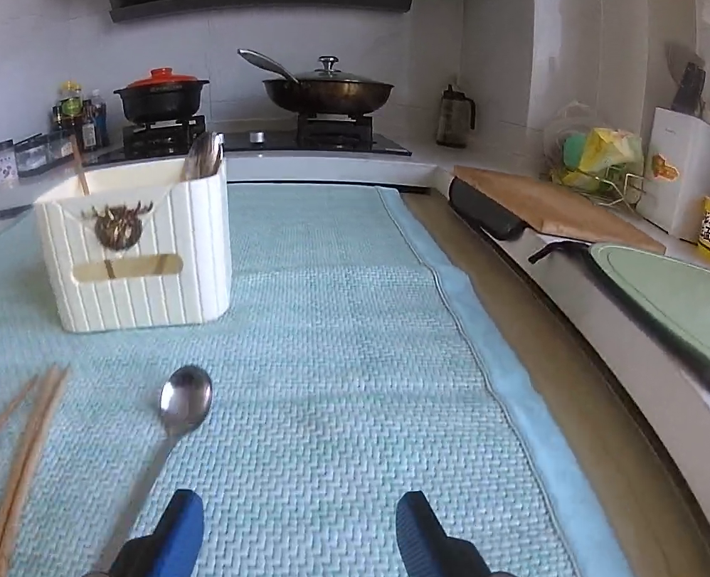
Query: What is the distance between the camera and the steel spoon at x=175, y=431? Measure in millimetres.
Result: 241 mm
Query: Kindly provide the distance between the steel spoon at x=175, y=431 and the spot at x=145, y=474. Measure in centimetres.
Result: 3.7 cm
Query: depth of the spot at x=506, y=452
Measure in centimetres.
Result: 25.0 cm
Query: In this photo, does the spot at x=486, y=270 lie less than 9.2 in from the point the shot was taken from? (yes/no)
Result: no
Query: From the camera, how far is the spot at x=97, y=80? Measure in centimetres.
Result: 115.0 cm
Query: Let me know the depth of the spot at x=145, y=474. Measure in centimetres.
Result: 20.8 cm
